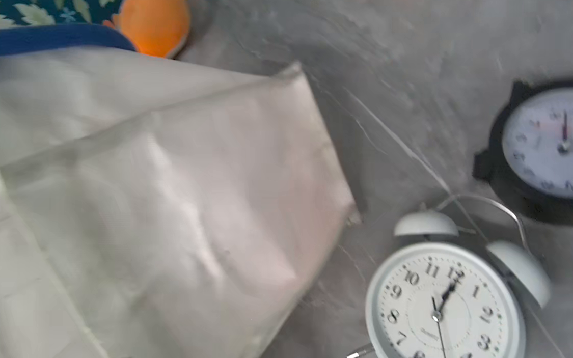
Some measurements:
Would you say the bag at 94,215 lies more than 110 mm from where the camera is? Write 1 for yes and 0 for no.
1

Range to the point at 255,206? A rough figure will do.
roughly 228 mm

Report the depth value at the point at 47,49. A rough figure will do.
roughly 181 mm

How far does the point at 360,293 lie from the point of view of this shot? A rough figure will do.
roughly 331 mm

Camera-to-point at 90,197 range? A rough figure will do.
roughly 156 mm

How far back from the lens is the point at 486,91? A rough figure will do.
roughly 356 mm

Where along the depth axis is the point at 495,245, counting from the camera? A rough figure will do.
roughly 265 mm

What depth does the camera see the point at 204,168 at? A rough figure will do.
roughly 203 mm

